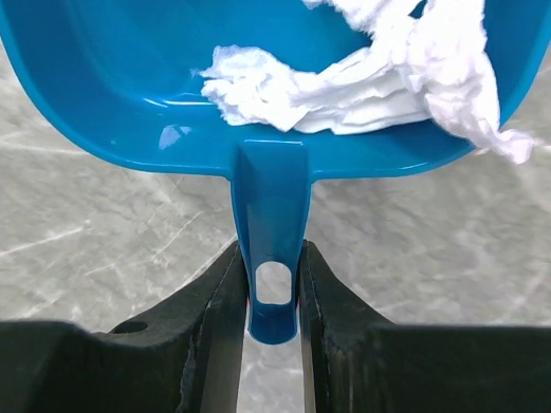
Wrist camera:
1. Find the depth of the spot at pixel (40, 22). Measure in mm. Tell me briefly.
94 millimeters.
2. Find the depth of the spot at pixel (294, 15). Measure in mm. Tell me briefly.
105 millimeters.
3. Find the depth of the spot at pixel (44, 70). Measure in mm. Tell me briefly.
96 millimeters.
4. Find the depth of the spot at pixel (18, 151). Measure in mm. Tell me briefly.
201 millimeters.
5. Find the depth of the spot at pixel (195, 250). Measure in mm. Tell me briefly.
227 millimeters.
